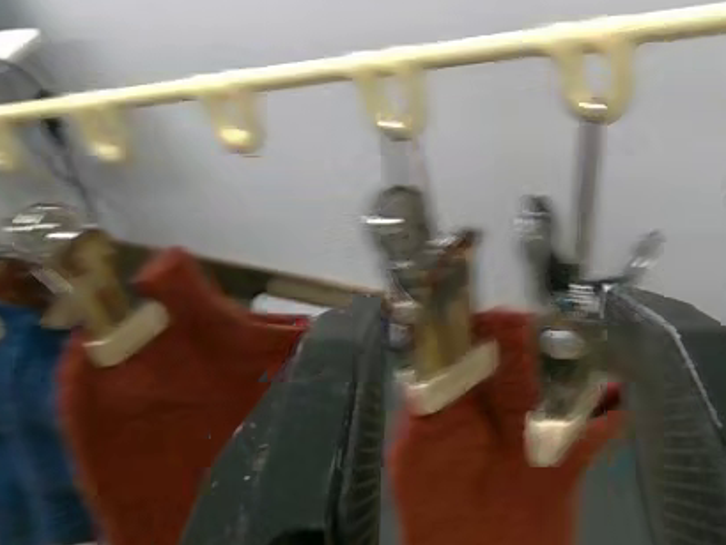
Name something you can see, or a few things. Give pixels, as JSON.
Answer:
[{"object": "red sock", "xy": [464, 526]}]

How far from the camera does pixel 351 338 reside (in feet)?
0.278

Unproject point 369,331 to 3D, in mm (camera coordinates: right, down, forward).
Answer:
(1, 7, 87)

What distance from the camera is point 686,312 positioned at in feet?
0.274

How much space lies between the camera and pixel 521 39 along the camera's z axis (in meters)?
0.146

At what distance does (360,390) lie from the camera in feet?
0.252

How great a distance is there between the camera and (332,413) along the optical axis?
72 millimetres

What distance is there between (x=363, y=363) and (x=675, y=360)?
0.117ft

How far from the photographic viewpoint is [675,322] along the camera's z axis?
80 mm

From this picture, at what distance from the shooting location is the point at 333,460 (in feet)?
0.221

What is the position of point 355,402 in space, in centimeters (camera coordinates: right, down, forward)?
(-0.1, 1.4, 7.5)

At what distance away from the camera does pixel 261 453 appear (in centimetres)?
6.9
